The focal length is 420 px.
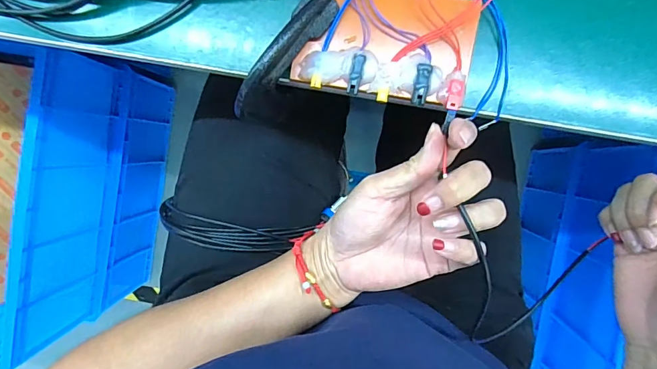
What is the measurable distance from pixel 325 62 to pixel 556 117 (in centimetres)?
16.0

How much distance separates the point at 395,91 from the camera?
0.278 meters

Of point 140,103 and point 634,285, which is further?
point 140,103

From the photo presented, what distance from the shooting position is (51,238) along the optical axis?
707 mm

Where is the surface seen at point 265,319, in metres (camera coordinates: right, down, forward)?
(-0.045, 0.097, 0.307)

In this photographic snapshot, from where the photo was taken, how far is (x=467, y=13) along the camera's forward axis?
0.268 meters

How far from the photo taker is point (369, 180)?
0.294m

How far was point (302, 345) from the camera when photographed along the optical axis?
0.231 meters

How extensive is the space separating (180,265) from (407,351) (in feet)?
0.892

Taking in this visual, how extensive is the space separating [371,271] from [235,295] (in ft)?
0.330

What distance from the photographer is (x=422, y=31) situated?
0.274m

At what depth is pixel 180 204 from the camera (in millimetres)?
455

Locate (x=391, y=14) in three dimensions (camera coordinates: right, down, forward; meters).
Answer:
(0.042, -0.113, 0.277)

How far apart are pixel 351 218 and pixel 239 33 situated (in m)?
0.153

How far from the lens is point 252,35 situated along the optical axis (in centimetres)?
29.5

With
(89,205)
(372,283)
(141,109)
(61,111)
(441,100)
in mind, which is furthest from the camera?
(141,109)

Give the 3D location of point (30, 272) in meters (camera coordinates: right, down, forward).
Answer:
(-0.465, 0.137, 0.660)

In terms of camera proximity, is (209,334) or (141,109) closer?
(209,334)

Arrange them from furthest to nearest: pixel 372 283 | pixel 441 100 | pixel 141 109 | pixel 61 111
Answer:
pixel 141 109 → pixel 61 111 → pixel 372 283 → pixel 441 100

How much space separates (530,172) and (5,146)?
1.074m

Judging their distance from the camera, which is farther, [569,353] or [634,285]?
[569,353]

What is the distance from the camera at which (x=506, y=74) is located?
285 millimetres

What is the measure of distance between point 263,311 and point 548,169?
2.561 feet
